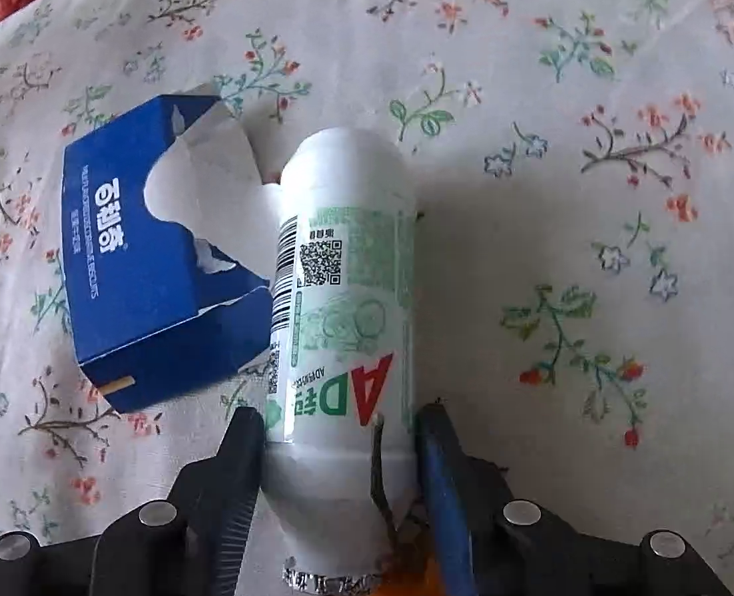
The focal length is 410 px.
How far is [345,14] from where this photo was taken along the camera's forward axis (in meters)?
0.152

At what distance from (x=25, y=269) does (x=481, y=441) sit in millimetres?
230

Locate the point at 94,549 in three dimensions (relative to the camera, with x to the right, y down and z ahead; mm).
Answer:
(-47, 46, 62)

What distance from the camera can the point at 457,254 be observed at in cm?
12.7

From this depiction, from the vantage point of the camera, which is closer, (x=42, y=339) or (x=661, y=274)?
(x=661, y=274)

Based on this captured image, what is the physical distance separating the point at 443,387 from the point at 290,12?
15.3 centimetres

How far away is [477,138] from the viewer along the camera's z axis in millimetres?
134

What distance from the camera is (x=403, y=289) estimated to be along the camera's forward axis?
0.110 metres

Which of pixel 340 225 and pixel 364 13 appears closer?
pixel 340 225

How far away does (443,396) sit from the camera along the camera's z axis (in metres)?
0.119

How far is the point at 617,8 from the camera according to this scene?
129 millimetres

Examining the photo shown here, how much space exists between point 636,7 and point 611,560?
180mm

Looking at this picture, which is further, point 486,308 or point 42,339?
point 42,339

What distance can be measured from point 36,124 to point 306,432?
0.236 m

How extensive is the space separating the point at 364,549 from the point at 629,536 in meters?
0.071

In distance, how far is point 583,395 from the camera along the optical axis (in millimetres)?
110

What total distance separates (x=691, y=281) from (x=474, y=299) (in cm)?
6.7

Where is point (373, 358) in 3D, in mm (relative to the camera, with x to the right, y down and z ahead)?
(1, 14, 102)

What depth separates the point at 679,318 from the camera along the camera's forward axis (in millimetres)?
107

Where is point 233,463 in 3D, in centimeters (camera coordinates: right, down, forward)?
(-2.8, 3.5, 8.9)

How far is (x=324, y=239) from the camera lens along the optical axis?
108 mm
